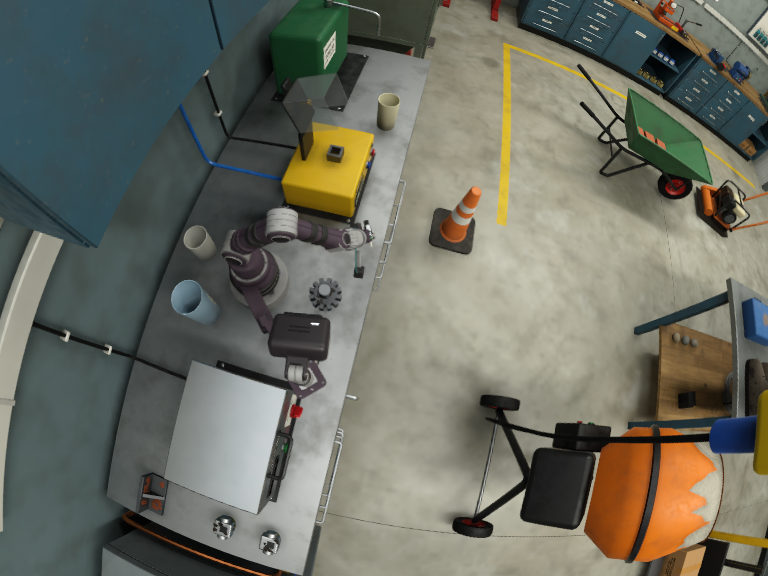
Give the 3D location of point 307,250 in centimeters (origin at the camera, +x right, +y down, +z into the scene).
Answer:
(-22.8, -11.2, 105.4)

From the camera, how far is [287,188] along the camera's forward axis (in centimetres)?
100.2

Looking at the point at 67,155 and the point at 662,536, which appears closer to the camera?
the point at 67,155

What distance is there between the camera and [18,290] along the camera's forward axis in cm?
41.0

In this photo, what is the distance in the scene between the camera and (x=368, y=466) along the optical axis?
1.684 m

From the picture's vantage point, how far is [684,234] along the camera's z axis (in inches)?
96.51

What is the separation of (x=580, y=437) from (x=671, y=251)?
2770mm

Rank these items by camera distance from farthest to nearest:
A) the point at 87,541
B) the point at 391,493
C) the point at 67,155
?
the point at 391,493, the point at 87,541, the point at 67,155

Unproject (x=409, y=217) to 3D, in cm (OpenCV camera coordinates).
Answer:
(15.5, -42.8, 215.3)

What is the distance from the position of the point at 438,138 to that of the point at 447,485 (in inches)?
87.46

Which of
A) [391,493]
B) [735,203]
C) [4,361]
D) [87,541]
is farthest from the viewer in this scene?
[735,203]

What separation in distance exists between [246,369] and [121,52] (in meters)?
0.815

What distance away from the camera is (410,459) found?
1715 mm

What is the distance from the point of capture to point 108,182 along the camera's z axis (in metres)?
0.366

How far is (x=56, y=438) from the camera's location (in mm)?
561

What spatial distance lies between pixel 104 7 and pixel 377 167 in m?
0.995

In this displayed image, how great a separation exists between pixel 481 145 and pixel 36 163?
259.4 centimetres

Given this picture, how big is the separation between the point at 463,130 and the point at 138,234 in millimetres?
2293

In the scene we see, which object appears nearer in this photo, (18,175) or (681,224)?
(18,175)

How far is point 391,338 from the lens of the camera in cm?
190.9

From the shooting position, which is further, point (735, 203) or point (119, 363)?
point (735, 203)

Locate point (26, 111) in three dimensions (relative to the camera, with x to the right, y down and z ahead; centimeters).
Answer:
(-35.4, -17.5, 19.7)

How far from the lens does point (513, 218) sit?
7.343ft
